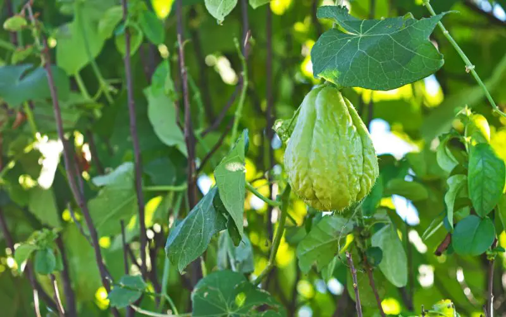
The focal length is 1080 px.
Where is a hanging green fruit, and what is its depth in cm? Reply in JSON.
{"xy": [330, 151], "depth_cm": 108.1}
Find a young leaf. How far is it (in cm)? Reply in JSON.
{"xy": [376, 50], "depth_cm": 109.9}
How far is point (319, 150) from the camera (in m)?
1.08
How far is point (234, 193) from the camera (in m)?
1.20
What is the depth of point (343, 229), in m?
1.31
